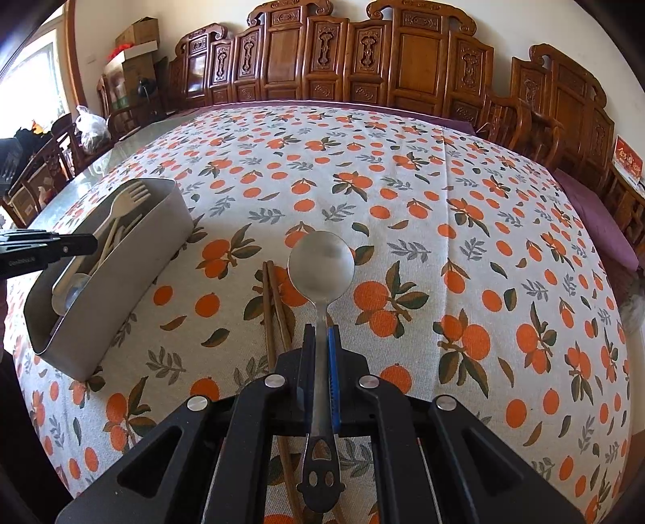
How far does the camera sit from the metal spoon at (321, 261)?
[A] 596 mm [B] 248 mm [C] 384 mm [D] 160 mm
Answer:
[D]
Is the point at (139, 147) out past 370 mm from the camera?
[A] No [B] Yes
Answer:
[B]
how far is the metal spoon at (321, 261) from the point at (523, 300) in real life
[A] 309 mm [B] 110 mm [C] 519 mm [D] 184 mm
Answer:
[D]
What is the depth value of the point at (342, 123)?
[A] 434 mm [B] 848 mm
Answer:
[A]
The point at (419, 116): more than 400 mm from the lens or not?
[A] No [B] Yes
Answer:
[B]
